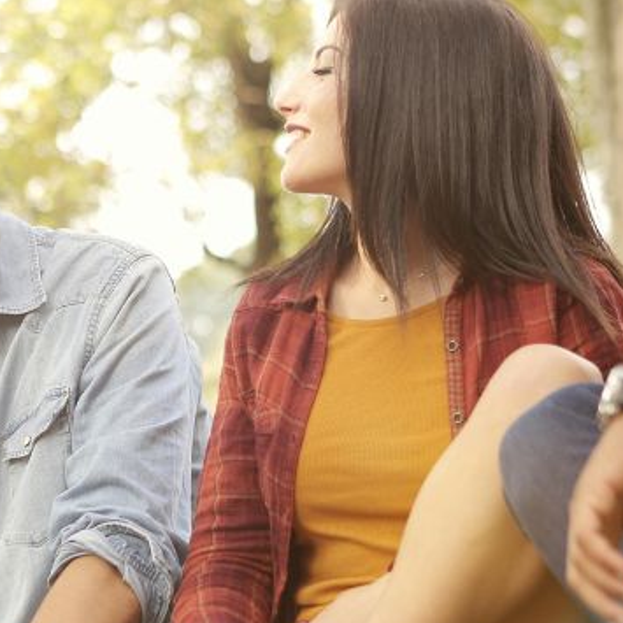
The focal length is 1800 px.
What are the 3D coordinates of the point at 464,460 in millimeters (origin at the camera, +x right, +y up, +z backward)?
(210, -205, -2476)

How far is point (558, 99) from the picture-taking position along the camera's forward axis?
3203 mm

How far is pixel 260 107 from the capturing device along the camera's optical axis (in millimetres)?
17951

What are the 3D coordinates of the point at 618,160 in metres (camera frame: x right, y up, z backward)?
(1.25, 0.62, -7.33)

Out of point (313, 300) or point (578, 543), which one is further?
point (313, 300)

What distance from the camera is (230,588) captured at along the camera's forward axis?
3.01 metres

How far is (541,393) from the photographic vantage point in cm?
246

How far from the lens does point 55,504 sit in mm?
3168

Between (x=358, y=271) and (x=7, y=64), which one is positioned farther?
(x=7, y=64)

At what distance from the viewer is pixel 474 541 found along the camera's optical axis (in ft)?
7.95

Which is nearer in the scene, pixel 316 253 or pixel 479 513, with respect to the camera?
pixel 479 513

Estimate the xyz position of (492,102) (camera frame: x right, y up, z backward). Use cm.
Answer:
(32, 36, -313)

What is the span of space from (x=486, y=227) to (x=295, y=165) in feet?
1.15

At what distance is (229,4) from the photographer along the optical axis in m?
15.8

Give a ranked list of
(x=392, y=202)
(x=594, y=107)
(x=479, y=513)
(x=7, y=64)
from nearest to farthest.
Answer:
1. (x=479, y=513)
2. (x=392, y=202)
3. (x=594, y=107)
4. (x=7, y=64)

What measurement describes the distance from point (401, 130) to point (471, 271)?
271mm

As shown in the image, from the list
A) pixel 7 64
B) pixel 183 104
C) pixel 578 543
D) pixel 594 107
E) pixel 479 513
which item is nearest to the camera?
pixel 578 543

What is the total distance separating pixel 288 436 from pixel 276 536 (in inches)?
6.7

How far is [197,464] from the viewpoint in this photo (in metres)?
3.54

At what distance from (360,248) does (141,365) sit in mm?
462

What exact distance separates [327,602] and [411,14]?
103cm

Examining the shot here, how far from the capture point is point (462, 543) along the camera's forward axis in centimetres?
243

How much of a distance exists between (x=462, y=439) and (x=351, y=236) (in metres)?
0.87
